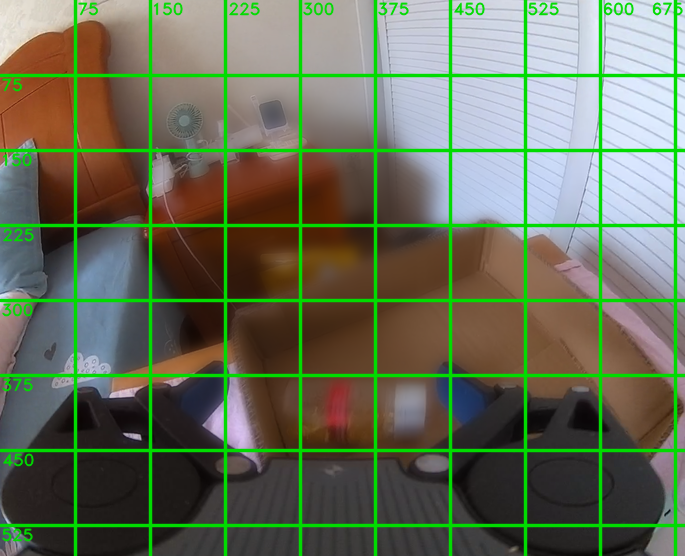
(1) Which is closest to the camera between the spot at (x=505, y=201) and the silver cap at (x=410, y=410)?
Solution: the silver cap at (x=410, y=410)
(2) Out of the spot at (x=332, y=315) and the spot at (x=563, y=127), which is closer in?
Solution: the spot at (x=332, y=315)
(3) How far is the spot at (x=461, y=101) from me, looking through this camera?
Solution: 72.0 centimeters
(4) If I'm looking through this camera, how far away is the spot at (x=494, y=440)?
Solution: 6.7 centimeters
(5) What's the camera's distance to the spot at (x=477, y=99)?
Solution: 66.6 centimeters
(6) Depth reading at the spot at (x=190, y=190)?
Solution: 76.0 centimeters
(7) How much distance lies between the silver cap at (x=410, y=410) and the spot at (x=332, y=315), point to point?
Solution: 11.2 centimeters
